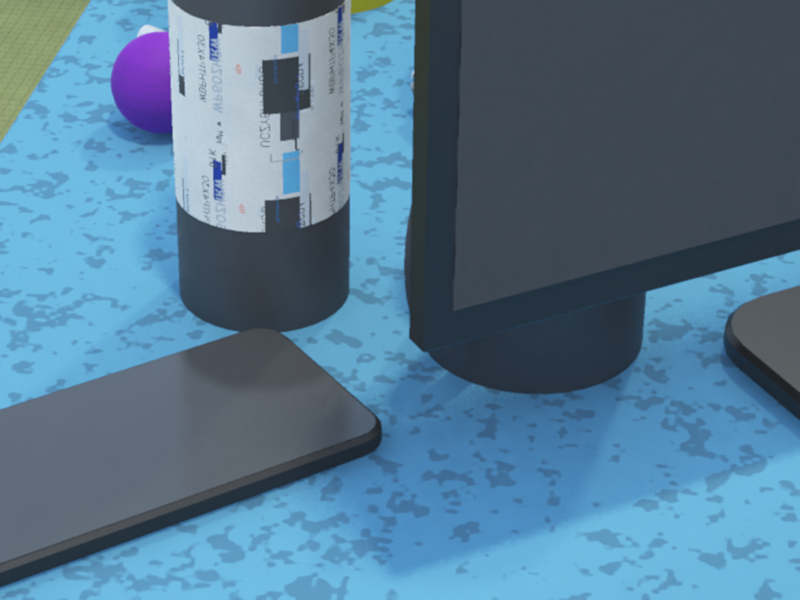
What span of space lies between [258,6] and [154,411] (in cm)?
13.3

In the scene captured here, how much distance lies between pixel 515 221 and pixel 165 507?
15.4 centimetres

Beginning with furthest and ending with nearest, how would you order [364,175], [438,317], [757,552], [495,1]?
[364,175] → [757,552] → [438,317] → [495,1]

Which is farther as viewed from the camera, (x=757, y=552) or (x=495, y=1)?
(x=757, y=552)

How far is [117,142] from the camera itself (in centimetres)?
95.9

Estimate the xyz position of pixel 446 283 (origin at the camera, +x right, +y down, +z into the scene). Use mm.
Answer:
(13, -4, 660)

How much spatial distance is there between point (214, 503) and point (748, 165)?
0.19 metres

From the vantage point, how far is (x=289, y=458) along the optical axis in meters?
0.76

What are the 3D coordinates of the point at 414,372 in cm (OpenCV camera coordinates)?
(0.5, 2.4, 82.1)

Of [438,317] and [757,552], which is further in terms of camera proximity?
[757,552]

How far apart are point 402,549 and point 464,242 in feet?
0.40

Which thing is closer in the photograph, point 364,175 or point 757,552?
point 757,552

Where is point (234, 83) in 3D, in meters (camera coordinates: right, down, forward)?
(-0.053, -0.070, 0.792)

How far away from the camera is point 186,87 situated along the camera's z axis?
80.4 cm

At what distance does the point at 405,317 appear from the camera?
851 mm

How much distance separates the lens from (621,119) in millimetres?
661

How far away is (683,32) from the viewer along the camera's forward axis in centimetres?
65.7

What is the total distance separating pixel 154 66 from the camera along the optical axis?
0.94 m

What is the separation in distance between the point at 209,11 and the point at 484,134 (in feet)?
0.56

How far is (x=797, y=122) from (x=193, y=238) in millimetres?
232

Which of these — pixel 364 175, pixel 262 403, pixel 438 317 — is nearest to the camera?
pixel 438 317

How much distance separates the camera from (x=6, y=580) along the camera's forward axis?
0.72 meters

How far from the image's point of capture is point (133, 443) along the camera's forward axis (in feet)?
2.52
